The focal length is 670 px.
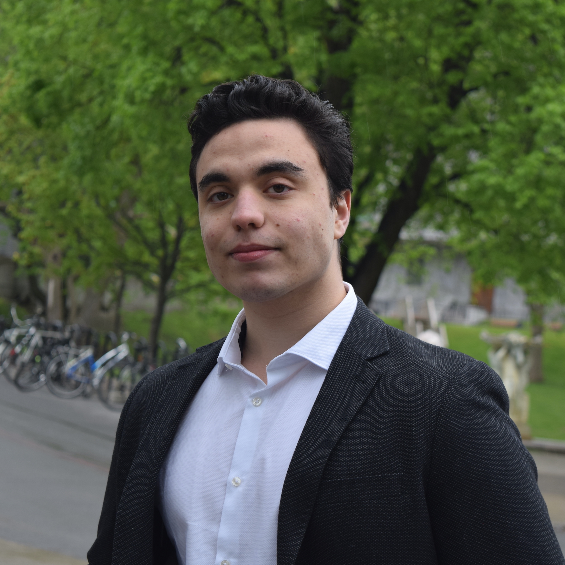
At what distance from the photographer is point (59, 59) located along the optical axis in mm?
11047

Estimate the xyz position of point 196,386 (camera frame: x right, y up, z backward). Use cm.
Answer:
(-24, -29, -184)

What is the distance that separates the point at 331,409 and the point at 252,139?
668 mm

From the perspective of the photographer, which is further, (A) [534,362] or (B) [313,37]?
(A) [534,362]

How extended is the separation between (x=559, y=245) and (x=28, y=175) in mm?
11922

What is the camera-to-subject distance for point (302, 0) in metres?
8.79

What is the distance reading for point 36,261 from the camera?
22.2 metres

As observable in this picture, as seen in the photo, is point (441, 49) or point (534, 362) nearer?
point (441, 49)

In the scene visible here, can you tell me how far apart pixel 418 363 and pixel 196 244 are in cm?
1328

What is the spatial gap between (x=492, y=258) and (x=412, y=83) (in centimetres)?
300

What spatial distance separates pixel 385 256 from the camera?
10492 mm

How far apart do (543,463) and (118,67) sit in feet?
33.3

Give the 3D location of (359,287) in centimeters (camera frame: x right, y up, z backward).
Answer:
(122, -9, -1058)

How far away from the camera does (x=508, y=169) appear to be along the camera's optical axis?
8398 millimetres

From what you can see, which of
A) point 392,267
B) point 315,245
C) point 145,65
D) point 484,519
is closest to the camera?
point 484,519

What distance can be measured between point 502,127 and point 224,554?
8063mm

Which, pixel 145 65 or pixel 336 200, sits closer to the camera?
pixel 336 200

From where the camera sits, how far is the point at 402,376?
58.4 inches

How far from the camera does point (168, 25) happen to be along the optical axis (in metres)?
9.03

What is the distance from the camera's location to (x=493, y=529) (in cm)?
130

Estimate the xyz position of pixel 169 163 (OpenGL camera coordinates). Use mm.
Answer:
(-1616, 1711, -9562)

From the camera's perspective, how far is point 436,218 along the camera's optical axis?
43.3 feet

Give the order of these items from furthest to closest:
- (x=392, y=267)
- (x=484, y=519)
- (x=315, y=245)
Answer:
(x=392, y=267) → (x=315, y=245) → (x=484, y=519)
